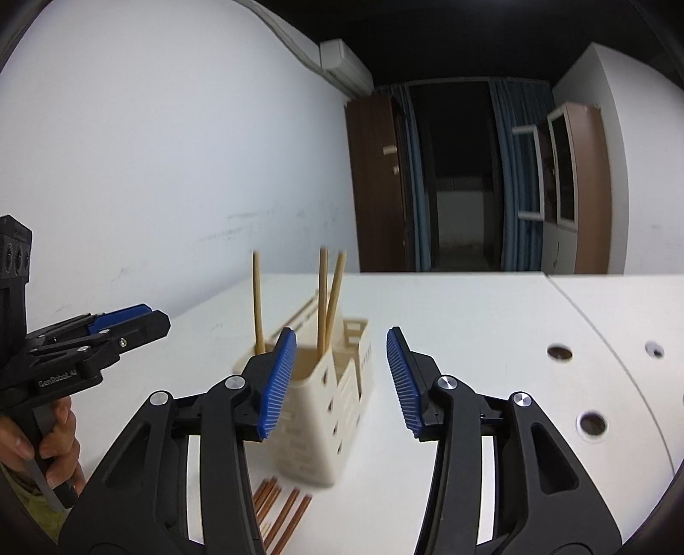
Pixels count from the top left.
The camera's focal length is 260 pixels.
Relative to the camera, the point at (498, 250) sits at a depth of 2.86 m.
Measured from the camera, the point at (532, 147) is 2.15 m away.
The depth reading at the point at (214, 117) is 0.91 m.
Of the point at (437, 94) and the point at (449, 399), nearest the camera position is the point at (449, 399).
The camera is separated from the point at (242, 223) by 1.14 m.
